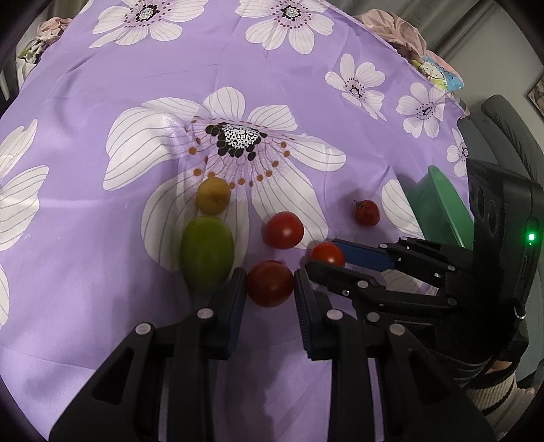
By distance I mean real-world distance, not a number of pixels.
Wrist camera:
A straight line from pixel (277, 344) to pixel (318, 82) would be 19 inches long.
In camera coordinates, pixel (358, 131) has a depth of 13 inches.
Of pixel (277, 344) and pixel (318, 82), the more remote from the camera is pixel (318, 82).
